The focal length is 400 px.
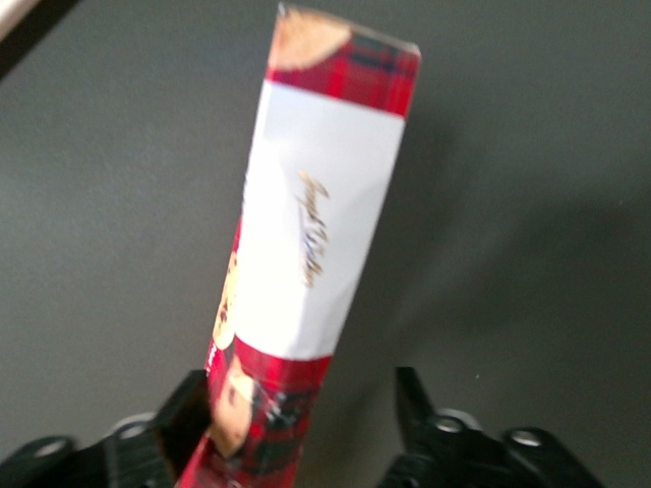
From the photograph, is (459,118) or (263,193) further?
(459,118)

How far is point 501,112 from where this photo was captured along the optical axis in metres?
0.183

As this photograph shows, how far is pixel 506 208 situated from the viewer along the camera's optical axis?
0.618 feet

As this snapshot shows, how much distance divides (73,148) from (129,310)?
0.078 metres

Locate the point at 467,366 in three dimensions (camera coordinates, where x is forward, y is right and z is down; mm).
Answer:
(203, 72, 60)

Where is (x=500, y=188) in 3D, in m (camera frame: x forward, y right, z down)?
(0.187, 0.082, -0.029)

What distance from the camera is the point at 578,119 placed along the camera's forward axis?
0.185 metres

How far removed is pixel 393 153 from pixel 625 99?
0.140 meters

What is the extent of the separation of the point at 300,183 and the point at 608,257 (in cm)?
17.2

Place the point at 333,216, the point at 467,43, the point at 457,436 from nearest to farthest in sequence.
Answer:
the point at 457,436, the point at 333,216, the point at 467,43

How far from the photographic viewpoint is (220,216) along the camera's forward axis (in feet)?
0.604

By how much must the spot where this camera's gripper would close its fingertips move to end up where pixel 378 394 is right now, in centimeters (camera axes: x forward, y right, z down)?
(4.2, 3.9, 2.4)

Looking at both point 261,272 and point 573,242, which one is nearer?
point 261,272

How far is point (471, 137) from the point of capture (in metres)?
0.184

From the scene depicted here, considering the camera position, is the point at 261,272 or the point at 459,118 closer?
the point at 261,272

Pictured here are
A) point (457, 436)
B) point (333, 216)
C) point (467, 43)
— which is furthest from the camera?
point (467, 43)

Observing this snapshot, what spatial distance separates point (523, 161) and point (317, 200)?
0.119 m

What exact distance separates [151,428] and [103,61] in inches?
5.94

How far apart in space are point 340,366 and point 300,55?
14.8cm

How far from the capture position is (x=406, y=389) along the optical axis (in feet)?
0.442

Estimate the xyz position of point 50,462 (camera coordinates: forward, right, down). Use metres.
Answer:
(0.096, -0.068, 0.052)

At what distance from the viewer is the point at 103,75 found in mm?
169

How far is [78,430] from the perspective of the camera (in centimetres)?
20.1

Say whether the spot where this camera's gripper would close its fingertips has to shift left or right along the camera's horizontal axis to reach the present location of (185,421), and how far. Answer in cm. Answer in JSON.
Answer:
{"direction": "left", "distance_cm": 3.5}

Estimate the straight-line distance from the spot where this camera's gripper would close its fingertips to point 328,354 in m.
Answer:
0.030

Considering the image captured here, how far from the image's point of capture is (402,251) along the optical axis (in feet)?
0.626

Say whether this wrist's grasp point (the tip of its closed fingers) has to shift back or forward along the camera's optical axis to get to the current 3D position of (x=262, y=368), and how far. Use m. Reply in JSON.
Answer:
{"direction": "back", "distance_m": 0.031}
